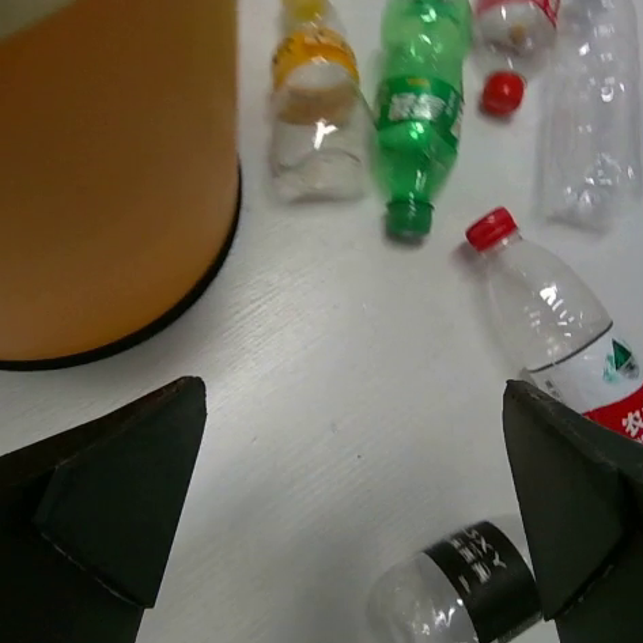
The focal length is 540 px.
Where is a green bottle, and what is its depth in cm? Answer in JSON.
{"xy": [427, 33], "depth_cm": 34.5}
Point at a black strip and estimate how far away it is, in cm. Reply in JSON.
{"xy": [103, 352], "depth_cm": 30.6}
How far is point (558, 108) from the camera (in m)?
0.434
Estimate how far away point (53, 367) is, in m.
0.300
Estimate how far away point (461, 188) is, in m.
0.395
